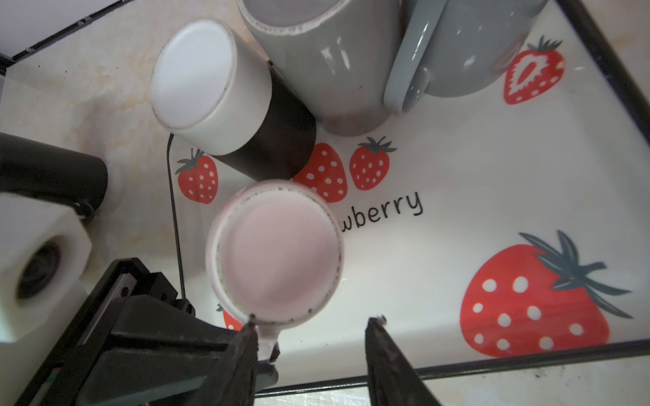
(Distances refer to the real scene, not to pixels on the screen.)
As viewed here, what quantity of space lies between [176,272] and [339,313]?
183 mm

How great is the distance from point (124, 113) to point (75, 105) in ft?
0.442

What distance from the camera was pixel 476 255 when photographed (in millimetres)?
171

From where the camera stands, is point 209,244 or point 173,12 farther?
point 173,12

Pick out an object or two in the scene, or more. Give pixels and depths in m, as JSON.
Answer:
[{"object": "grey glazed mug", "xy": [322, 58], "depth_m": 0.117}, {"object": "white-and-black cylindrical mug", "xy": [218, 91], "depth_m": 0.127}]

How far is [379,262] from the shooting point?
0.190 metres

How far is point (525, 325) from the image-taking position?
15.8 centimetres

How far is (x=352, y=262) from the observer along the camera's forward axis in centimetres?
19.6

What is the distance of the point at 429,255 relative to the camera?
0.180m

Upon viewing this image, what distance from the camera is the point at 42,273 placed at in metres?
0.081

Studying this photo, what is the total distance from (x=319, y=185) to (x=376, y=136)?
0.062 metres

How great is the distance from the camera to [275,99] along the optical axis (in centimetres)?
15.7

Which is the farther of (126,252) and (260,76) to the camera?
(126,252)

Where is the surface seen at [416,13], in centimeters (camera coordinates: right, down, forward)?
(4.7, -9.1, 12.3)

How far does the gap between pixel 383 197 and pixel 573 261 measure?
0.116 metres

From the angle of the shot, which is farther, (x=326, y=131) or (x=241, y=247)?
(x=326, y=131)

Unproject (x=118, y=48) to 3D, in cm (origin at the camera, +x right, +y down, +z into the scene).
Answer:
(-31.3, -21.9, 33.9)

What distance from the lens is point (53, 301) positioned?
87 mm
